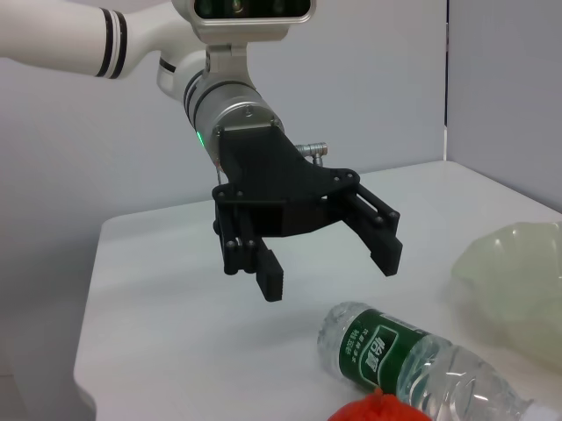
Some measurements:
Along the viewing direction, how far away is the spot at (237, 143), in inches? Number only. 13.9
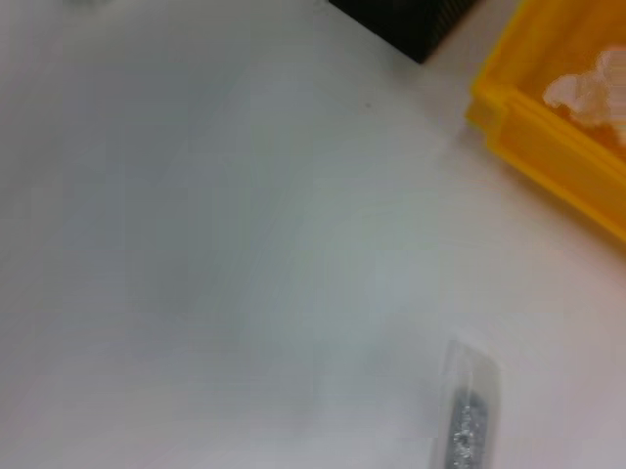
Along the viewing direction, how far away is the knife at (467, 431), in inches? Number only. 9.7
